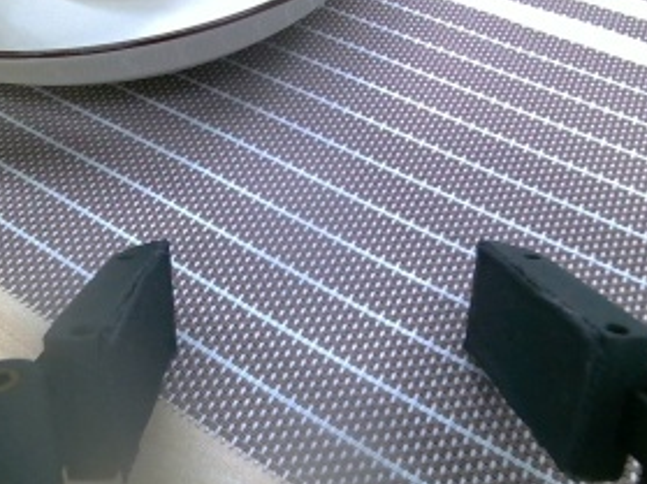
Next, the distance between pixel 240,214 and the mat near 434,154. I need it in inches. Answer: 2.1 in
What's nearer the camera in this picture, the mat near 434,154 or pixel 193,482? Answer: pixel 193,482
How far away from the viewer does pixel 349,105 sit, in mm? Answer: 144 mm
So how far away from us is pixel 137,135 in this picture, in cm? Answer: 13.3 cm
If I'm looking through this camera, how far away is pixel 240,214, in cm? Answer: 12.3 cm
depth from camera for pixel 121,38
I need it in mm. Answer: 148 mm
